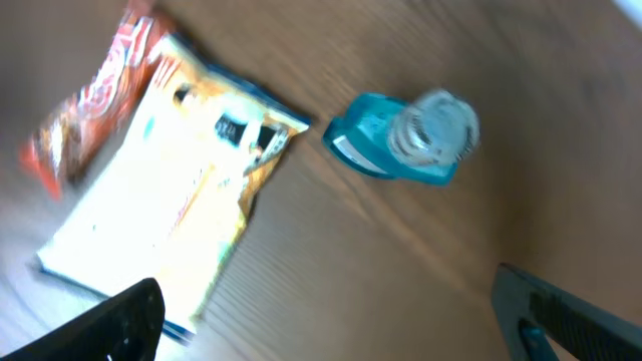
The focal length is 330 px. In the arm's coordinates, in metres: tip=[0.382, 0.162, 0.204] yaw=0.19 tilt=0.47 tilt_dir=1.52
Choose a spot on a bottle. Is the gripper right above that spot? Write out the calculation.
Bottle: at (395, 139)
Where the gripper would land: (291, 222)
Gap right in the image ≈ 0.045 m
Gap up in the image ≈ 0.056 m
Image right, in the arm's axes = (cos(yaw), sin(yaw)) = (cos(0.19), sin(0.19)) = (0.982, 0.189)
Image up, in the arm's axes = (-sin(yaw), cos(yaw)) = (-0.189, 0.982)
Move = gap right × image right + gap up × image up = 0.045 × (0.982, 0.189) + 0.056 × (-0.189, 0.982) = (0.034, 0.063) m
New position = tip + move = (0.382, 0.162) + (0.034, 0.063) = (0.416, 0.225) m
Length of the move = √(0.034² + 0.063²) = 0.072 m
Lined up (within 0.02 m)? 0.072 ≥ 0.02, so no
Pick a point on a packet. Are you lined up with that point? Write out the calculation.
Packet: at (156, 221)
Where the gripper would land: (291, 222)
Gap right in the image ≈ -0.109 m
Gap up in the image ≈ 0.006 m
Image right, in the arm's axes = (cos(yaw), sin(yaw)) = (cos(0.19), sin(0.19)) = (0.982, 0.189)
Image up, in the arm's axes = (-sin(yaw), cos(yaw)) = (-0.189, 0.982)
Move = gap right × image right + gap up × image up = -0.109 × (0.982, 0.189) + 0.006 × (-0.189, 0.982) = (-0.108, -0.015) m
New position = tip + move = (0.382, 0.162) + (-0.108, -0.015) = (0.274, 0.147) m
Length of the move = √((-0.108)² + (-0.015)²) = 0.109 m
Lined up (within 0.02 m)? 0.109 ≥ 0.02, so no
